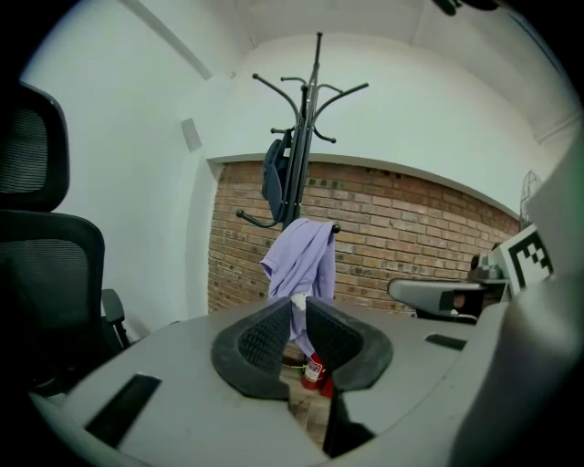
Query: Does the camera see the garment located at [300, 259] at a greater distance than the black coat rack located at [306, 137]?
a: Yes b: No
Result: b: No
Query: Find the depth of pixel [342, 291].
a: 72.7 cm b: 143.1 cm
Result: a: 72.7 cm
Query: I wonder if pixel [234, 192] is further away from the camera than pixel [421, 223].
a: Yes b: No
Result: a: Yes
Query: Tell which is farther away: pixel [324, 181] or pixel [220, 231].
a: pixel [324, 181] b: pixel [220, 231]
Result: b: pixel [220, 231]
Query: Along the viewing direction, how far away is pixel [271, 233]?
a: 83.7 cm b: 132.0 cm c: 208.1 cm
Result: a: 83.7 cm
